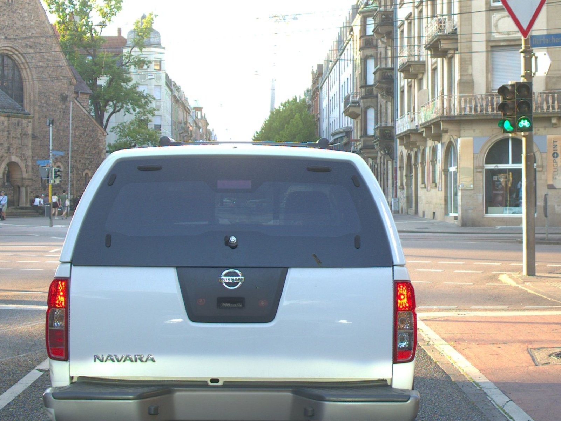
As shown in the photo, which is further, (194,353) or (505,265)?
(505,265)

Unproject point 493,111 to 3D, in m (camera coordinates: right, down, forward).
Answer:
(8.97, -4.14, 50.51)

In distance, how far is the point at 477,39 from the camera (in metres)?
51.1

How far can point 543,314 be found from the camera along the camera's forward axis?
45.9ft

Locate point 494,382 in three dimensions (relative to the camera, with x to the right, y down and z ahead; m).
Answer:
(1.71, 1.37, 9.62)

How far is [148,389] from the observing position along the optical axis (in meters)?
5.57

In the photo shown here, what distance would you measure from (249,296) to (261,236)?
0.37 m

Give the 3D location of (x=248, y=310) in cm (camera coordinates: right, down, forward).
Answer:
(-15, 45, 548)

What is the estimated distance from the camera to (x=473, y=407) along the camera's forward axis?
8691 millimetres

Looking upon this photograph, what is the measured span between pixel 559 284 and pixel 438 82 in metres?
44.1

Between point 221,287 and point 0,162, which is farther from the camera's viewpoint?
point 0,162

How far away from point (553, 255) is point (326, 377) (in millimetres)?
21109

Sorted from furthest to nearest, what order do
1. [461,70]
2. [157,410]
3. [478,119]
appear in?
1. [461,70]
2. [478,119]
3. [157,410]

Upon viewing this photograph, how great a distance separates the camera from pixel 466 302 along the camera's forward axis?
15936 mm

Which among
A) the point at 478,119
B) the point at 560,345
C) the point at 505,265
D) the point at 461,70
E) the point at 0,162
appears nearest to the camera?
the point at 560,345

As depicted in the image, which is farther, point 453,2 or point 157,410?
point 453,2

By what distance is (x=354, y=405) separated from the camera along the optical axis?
5429 mm

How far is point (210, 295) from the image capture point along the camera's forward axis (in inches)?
215

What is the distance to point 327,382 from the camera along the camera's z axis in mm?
5467

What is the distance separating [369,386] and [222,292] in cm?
80

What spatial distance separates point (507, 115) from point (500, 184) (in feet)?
24.1

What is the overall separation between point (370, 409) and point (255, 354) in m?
0.58

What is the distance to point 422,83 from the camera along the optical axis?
68.6 meters
